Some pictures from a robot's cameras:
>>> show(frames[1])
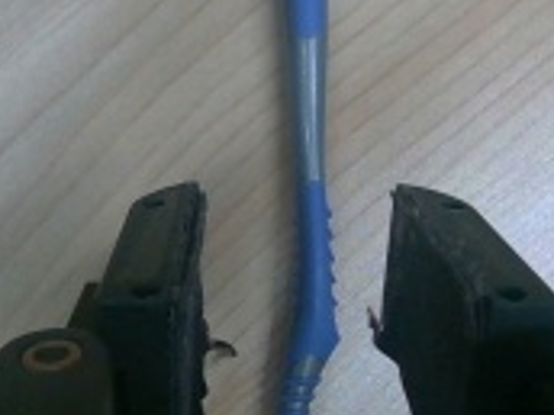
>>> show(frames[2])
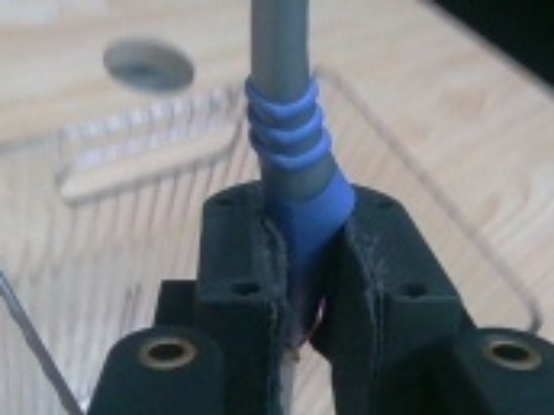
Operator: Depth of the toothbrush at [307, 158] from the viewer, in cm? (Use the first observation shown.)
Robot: 15.5 centimeters.
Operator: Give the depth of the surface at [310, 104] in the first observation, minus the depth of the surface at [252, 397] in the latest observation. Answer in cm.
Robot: 7.4 centimeters.
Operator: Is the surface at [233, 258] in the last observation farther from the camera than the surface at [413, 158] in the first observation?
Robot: No.
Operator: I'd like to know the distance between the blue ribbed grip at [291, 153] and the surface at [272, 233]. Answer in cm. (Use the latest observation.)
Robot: 1.2 centimeters.
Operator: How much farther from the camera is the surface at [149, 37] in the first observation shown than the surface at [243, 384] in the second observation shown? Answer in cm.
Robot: 7.7 centimeters.
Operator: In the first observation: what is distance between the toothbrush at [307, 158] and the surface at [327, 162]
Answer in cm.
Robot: 0.7 centimeters.
